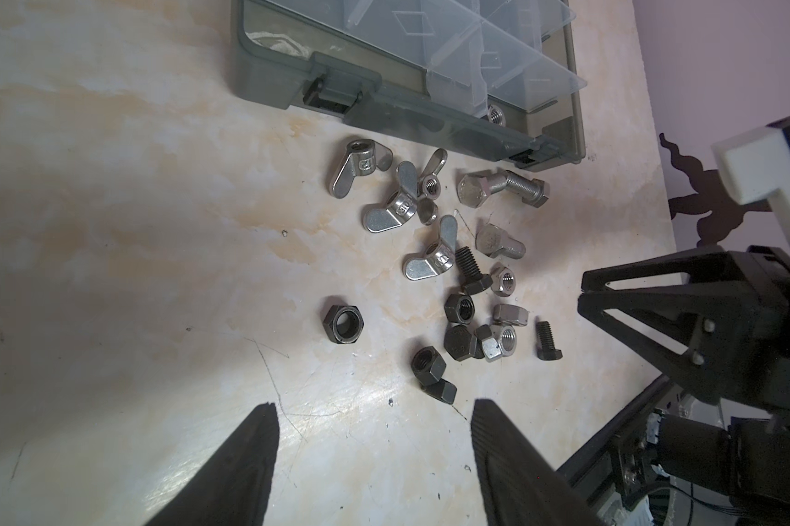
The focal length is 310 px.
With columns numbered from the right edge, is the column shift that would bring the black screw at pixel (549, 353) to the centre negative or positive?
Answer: positive
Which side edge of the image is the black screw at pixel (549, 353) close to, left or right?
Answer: right
